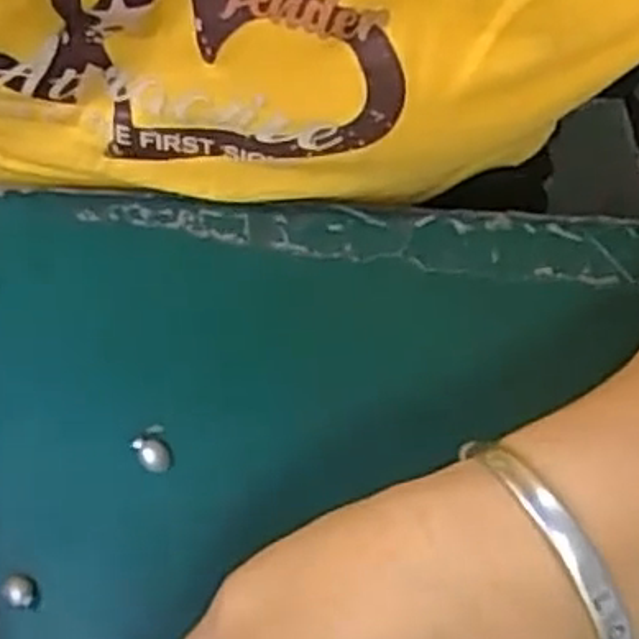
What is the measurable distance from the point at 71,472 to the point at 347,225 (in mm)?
105

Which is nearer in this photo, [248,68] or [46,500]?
[248,68]

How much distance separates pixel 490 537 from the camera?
0.196 m

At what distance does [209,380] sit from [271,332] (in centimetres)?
2.2

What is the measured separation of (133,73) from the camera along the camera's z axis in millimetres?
247

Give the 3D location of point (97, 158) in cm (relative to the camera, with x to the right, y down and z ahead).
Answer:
(-6.1, -4.5, 27.4)

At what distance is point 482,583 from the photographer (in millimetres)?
190

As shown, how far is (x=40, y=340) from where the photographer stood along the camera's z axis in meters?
0.279

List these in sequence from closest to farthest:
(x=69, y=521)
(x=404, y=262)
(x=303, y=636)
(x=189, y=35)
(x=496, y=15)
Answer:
(x=303, y=636), (x=496, y=15), (x=189, y=35), (x=69, y=521), (x=404, y=262)

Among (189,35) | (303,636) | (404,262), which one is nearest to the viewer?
(303,636)

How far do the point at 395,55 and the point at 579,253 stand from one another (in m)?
0.097

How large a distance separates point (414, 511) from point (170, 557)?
82 mm

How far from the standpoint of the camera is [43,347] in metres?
0.278

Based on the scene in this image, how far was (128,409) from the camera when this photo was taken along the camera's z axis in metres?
0.272

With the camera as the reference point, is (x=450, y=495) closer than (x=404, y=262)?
Yes

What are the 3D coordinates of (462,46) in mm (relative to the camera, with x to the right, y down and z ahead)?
(32, -61, 223)

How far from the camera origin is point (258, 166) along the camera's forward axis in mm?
269

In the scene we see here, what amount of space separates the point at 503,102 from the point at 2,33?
0.398 feet

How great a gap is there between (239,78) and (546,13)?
0.074 metres

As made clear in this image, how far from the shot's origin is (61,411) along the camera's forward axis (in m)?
0.272

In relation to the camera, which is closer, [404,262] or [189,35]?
[189,35]

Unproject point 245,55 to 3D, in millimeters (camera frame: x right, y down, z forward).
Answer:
(-18, -63, 235)

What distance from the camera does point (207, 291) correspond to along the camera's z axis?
28.5 centimetres
